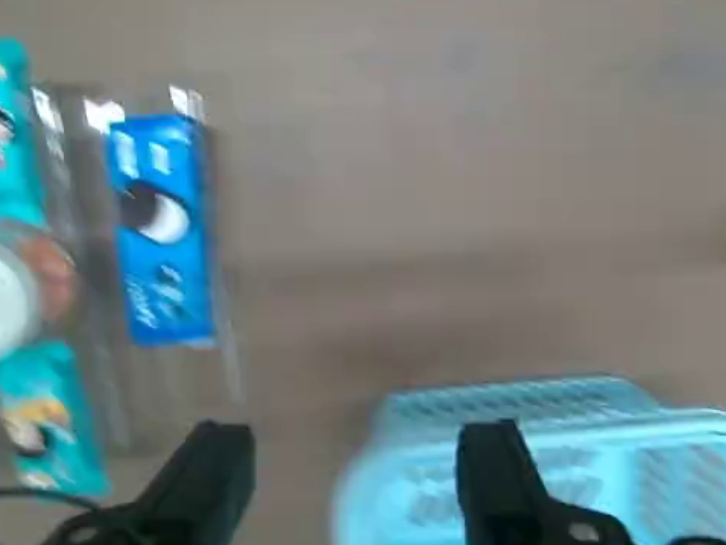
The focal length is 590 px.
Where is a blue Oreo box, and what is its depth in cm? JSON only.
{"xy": [157, 164], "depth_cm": 44.0}
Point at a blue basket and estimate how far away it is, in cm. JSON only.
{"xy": [673, 471], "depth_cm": 52.8}
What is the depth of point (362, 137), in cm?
53.3
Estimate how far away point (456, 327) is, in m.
0.57
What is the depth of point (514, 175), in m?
0.55
